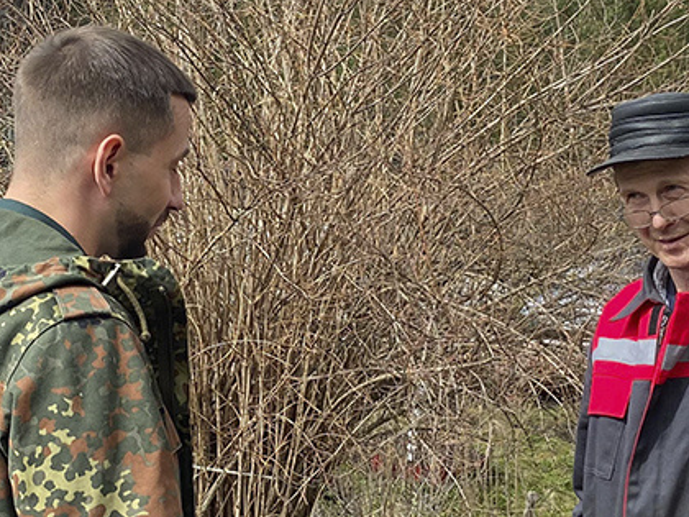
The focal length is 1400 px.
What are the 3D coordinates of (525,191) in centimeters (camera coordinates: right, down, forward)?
(58, -21, 458)

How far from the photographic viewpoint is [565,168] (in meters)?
4.90

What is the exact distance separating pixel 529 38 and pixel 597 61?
261mm

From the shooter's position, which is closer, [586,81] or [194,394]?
[194,394]

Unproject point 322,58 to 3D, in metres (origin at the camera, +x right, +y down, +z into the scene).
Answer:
(-0.07, -0.56, 3.96)

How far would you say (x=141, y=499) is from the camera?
147 centimetres

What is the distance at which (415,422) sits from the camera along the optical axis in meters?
3.98

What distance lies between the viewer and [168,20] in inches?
165

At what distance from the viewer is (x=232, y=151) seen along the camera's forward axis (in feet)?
13.0

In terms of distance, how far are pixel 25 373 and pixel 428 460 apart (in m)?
2.92

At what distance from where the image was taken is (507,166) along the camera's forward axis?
4.66 metres

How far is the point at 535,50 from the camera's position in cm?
452

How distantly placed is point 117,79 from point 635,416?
3.95ft

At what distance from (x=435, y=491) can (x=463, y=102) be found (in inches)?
84.8

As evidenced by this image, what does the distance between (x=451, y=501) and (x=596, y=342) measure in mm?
4900

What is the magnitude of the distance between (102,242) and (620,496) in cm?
115

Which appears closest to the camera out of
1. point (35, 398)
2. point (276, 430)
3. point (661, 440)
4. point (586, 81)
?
point (35, 398)

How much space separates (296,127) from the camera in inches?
155

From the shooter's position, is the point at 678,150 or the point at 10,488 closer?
the point at 10,488

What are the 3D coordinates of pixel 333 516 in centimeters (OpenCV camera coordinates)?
(-4, 102, 548)

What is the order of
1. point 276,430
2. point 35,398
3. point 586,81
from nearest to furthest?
point 35,398 → point 276,430 → point 586,81

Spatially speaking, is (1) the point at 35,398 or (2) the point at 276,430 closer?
(1) the point at 35,398

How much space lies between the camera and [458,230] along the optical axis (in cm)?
438
